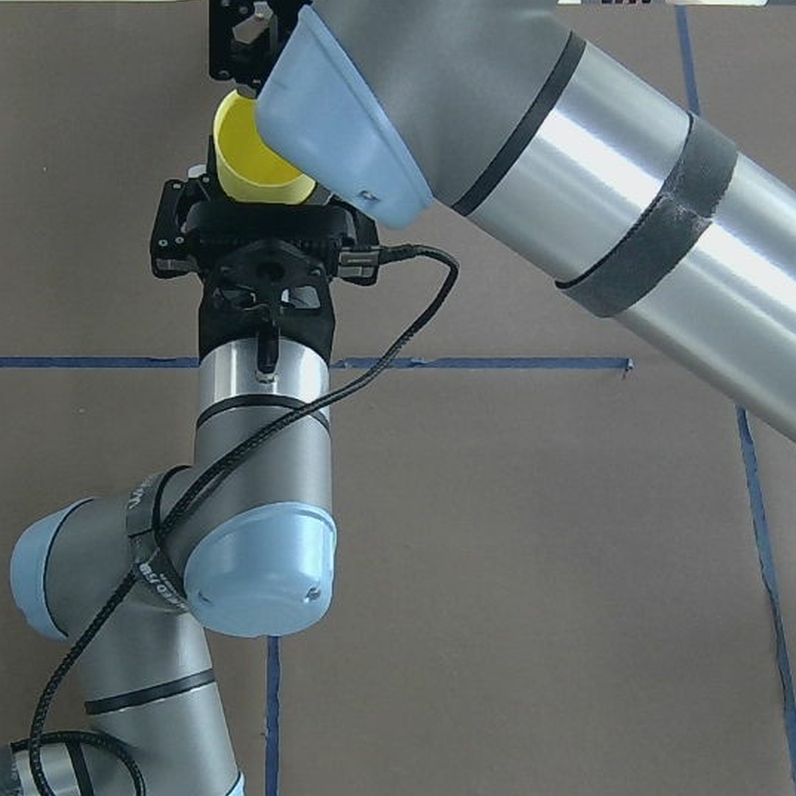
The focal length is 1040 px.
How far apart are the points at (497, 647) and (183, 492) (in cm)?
37.1
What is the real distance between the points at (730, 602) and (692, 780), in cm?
14.4
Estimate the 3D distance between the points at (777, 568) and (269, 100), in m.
0.64
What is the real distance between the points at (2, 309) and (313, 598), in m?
0.53
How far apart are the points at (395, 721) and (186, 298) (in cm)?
40.8
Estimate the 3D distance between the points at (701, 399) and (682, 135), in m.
0.56
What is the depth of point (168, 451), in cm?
86.5
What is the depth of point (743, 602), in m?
0.82
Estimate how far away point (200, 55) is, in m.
1.02
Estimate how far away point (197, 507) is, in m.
0.53
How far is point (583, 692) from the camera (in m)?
0.80
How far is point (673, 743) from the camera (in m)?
0.79
